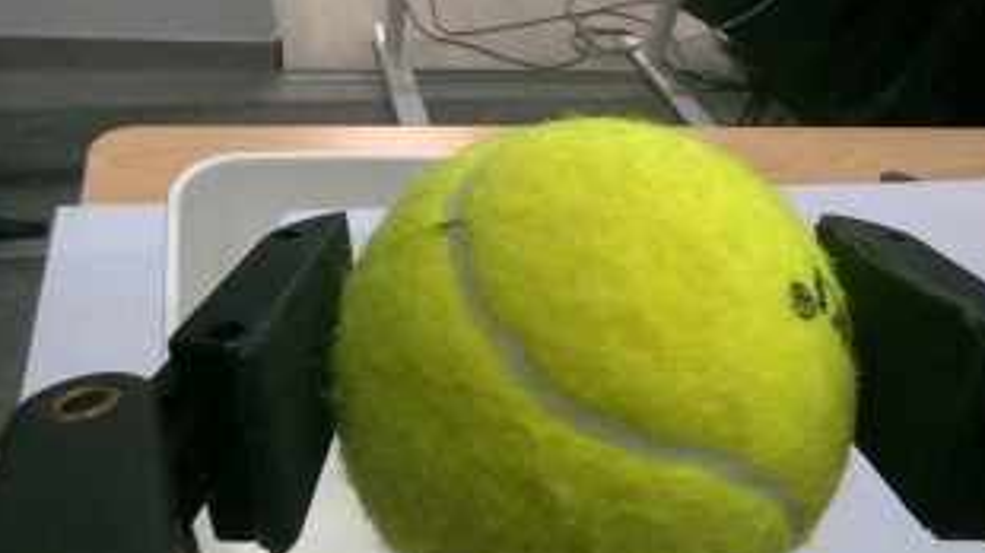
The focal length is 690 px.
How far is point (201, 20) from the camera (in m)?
1.585
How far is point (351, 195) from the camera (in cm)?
23.0
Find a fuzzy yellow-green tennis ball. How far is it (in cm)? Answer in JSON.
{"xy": [595, 392], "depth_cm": 5.9}
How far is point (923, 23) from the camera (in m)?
1.496
